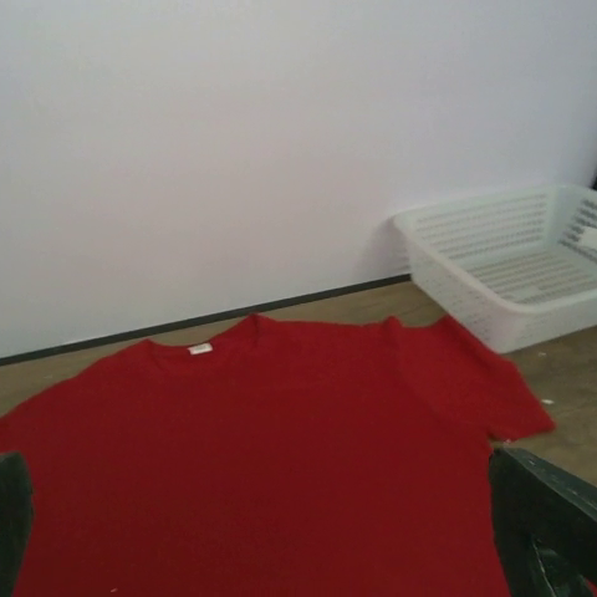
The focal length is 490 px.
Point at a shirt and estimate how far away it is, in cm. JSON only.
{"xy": [292, 459], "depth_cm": 50.2}
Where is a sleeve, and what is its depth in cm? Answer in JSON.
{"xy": [464, 379], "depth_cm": 58.5}
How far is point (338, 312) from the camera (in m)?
0.708
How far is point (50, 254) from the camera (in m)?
0.613
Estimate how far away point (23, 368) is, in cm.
62.8
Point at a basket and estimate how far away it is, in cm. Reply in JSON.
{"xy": [532, 266], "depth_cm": 78.2}
